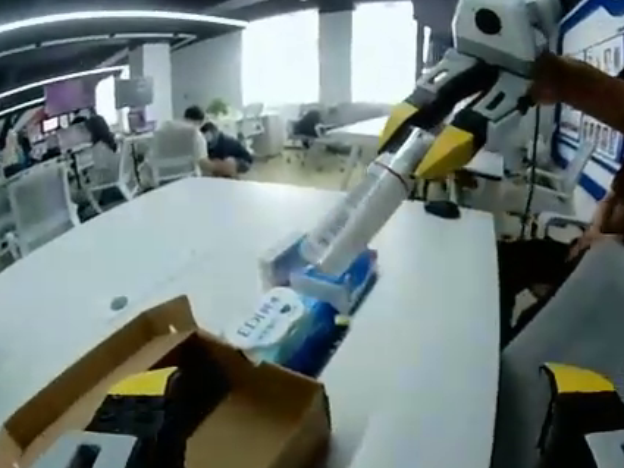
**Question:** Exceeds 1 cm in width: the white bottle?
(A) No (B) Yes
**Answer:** (B) Yes

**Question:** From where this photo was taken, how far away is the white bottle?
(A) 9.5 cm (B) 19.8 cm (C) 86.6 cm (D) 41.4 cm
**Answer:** (B) 19.8 cm

